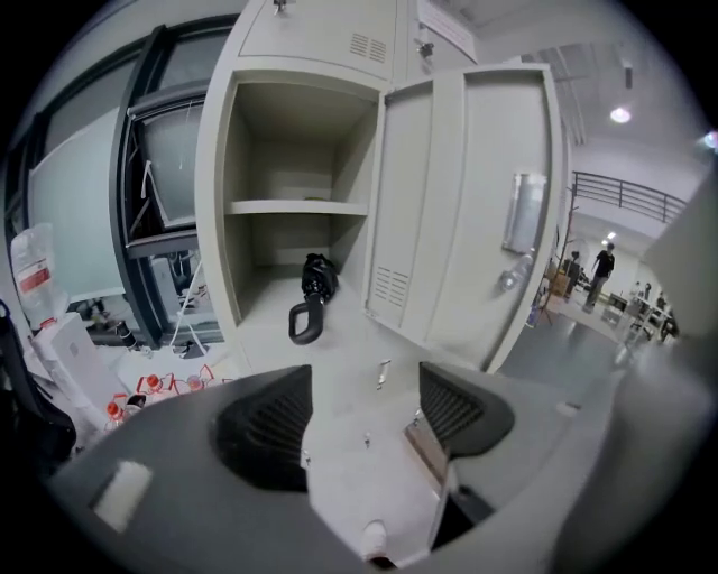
Input: Let me know the depth of the locker door located at (471, 213).
Output: The locker door located at (471, 213) sits about 0.173 meters away.
Input: Estimate the distance from the camera to the black folded umbrella located at (314, 293).
Output: That's 0.330 meters.
Input: Can you tell how far the open locker located at (294, 206) is from the camera?
Output: Depth: 0.274 meters.
Input: From the locker door located at (471, 213), how far is the open locker located at (294, 206)?
Output: Close to 0.277 meters.
